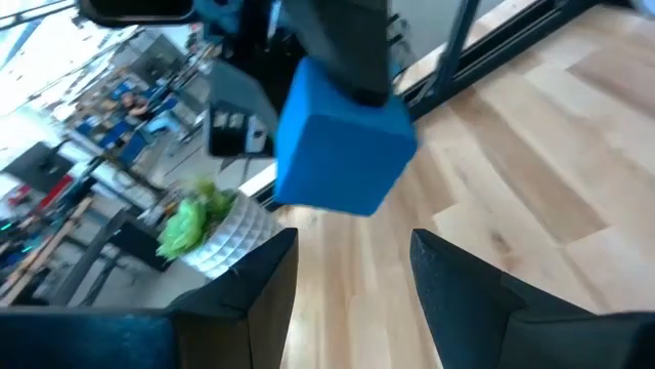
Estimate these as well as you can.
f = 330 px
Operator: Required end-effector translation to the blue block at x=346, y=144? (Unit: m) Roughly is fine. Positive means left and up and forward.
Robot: (+0.01, +0.04, -0.02)
